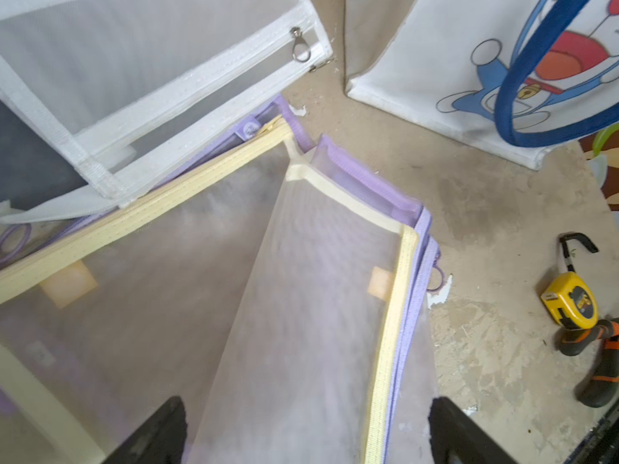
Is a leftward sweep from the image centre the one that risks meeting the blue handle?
no
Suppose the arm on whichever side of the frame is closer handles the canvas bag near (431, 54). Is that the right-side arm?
yes
